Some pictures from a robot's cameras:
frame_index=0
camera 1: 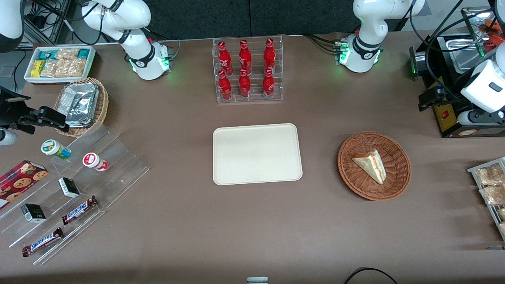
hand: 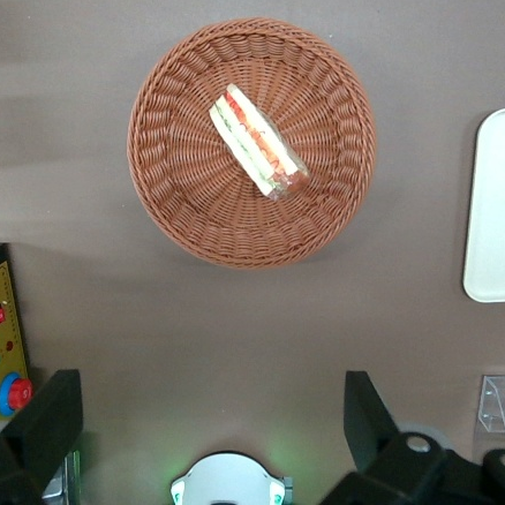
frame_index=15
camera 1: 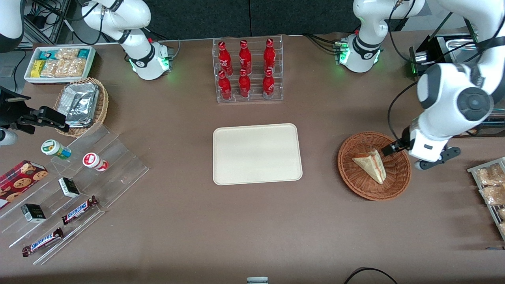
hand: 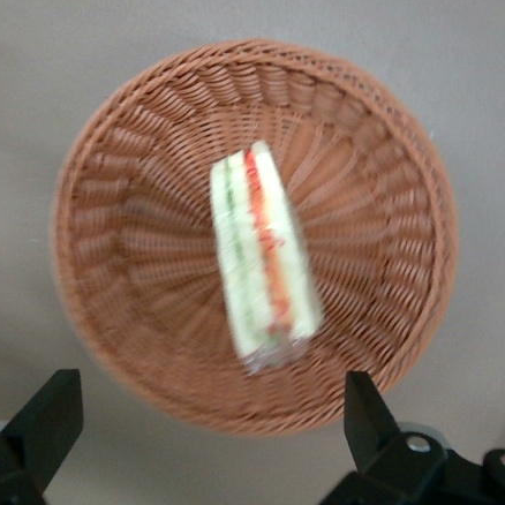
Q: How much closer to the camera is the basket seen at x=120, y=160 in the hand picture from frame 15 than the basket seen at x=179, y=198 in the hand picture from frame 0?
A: 24.5 centimetres
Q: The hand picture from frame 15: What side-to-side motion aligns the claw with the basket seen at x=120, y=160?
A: 8.5 centimetres to the left
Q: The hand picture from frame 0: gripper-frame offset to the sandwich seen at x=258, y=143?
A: 2.3 centimetres to the right, then 9.5 centimetres up, then 32.8 centimetres forward
